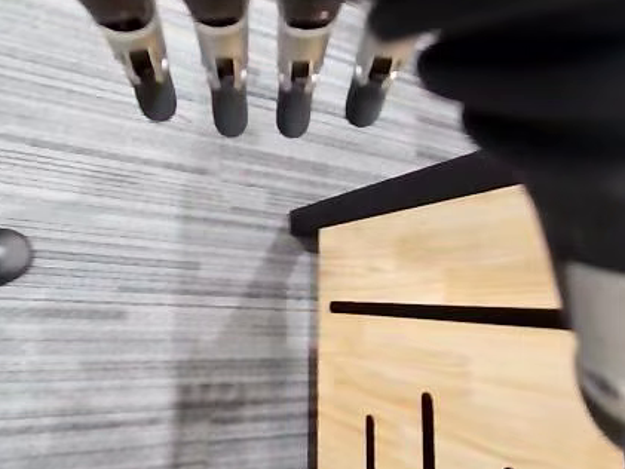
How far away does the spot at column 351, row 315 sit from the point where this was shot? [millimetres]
556
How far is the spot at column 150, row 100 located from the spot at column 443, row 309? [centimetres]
34.8
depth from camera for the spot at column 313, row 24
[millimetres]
123
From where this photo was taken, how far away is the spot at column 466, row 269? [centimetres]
40.3
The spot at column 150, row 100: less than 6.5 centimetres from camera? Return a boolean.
False
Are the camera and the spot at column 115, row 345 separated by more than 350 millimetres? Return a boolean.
True
